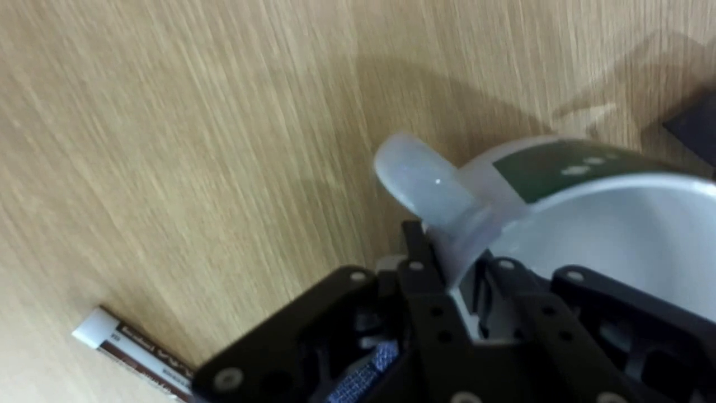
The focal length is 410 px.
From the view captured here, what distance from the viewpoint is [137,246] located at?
0.216 meters

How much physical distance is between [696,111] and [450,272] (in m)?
0.137

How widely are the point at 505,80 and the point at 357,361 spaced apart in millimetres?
136

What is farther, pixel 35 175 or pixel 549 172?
pixel 35 175

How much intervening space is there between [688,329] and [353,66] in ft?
0.482

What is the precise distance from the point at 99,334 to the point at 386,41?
0.211 m

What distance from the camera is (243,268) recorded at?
0.725 feet

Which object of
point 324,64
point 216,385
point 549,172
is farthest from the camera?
point 324,64

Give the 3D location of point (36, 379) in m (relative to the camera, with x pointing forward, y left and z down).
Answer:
(0.253, 0.199, 0.109)

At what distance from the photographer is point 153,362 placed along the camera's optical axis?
230mm

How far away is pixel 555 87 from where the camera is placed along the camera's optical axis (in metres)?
0.185

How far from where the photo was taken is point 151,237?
0.214 meters

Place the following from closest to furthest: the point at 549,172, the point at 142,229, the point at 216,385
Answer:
the point at 216,385, the point at 549,172, the point at 142,229

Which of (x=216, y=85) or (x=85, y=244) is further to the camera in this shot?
(x=85, y=244)

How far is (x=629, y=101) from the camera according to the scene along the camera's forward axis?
187mm

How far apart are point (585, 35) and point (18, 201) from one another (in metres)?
0.279

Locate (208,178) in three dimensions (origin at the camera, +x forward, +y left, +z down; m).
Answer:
(0.201, 0.075, -0.012)

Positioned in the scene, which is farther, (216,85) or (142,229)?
(142,229)

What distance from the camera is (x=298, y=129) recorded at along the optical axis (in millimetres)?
191

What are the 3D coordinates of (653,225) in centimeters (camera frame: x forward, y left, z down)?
(18.8, -13.4, 1.0)

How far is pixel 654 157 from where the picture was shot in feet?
0.648

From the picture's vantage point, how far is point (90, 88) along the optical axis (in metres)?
0.184

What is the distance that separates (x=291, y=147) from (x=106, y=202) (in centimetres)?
9.9
